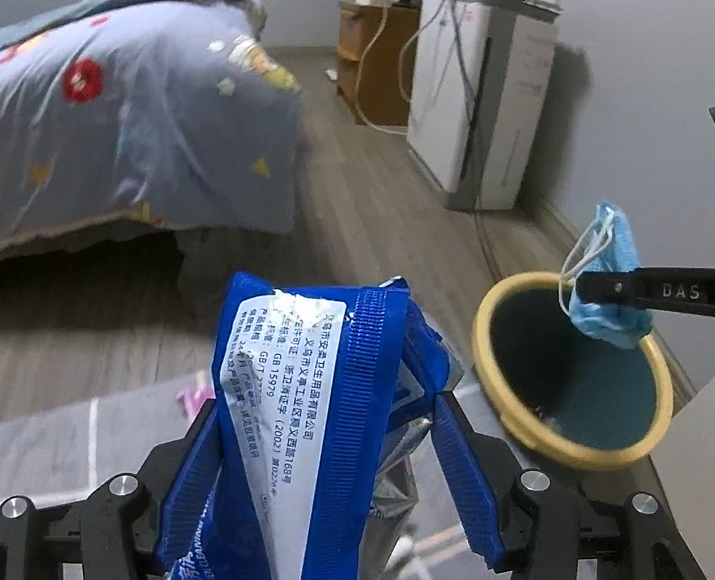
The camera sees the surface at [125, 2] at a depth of 516 millimetres.
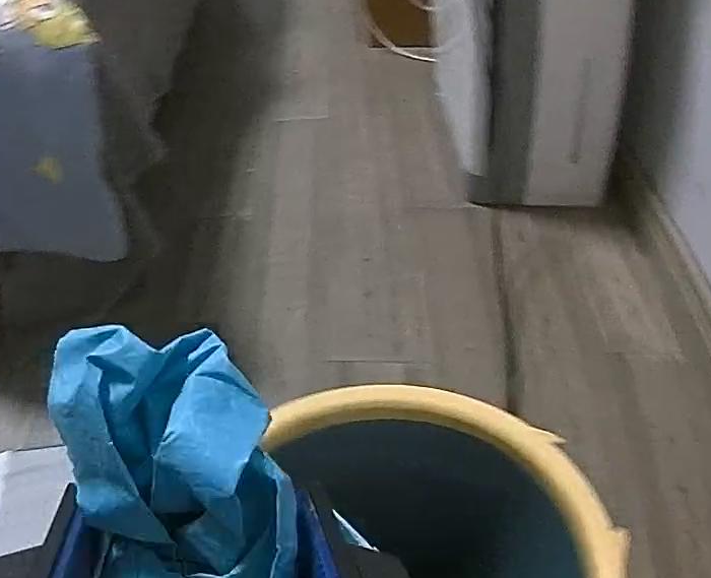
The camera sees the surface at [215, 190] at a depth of 1007 millimetres.
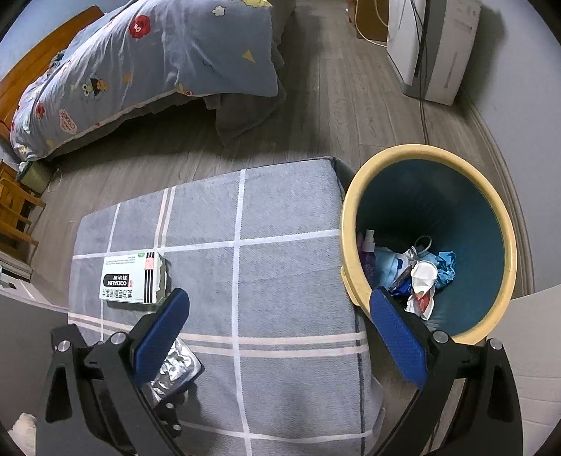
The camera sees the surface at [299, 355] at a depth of 209 millimetres.
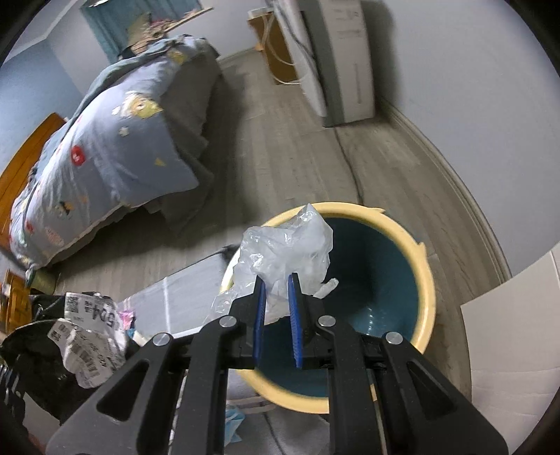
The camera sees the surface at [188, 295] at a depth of 314 millimetres.
